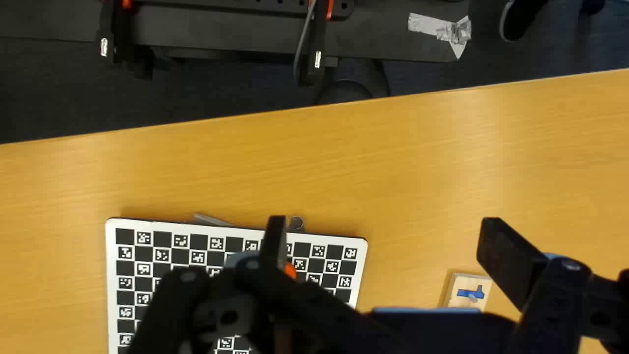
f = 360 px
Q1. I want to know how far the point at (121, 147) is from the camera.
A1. 40.0cm.

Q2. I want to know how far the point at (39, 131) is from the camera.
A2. 131.6cm.

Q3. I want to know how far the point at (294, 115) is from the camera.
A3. 41.2cm.

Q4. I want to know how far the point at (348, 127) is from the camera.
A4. 42.0cm.

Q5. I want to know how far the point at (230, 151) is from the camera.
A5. 41.3cm.

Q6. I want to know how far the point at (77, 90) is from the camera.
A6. 131.2cm.

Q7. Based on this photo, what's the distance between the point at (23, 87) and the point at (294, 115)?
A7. 137.3cm.

